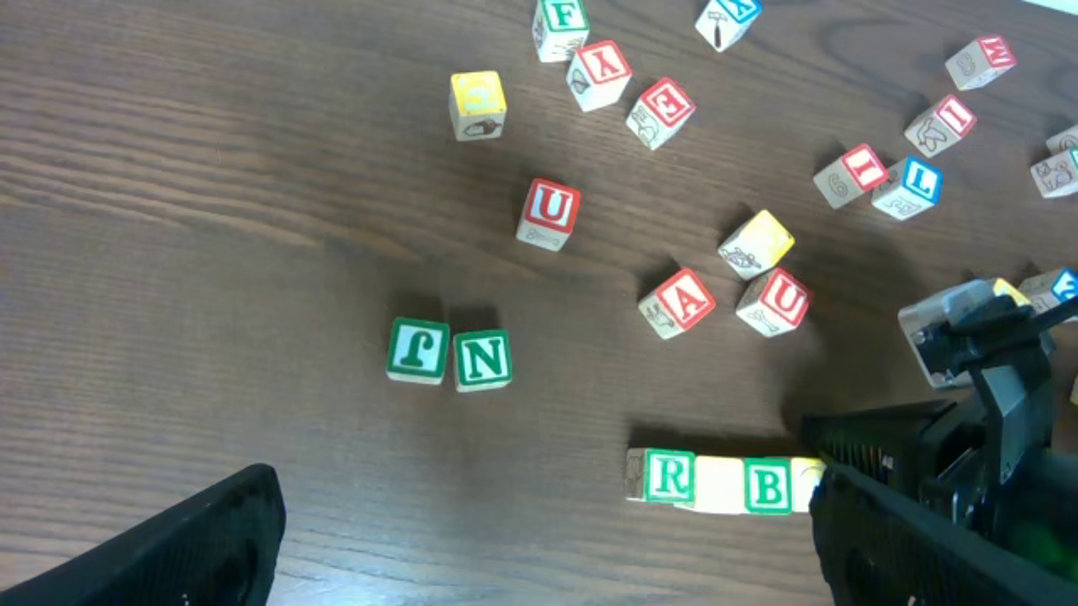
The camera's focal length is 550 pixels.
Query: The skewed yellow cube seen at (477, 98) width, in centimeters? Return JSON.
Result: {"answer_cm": 3.5}
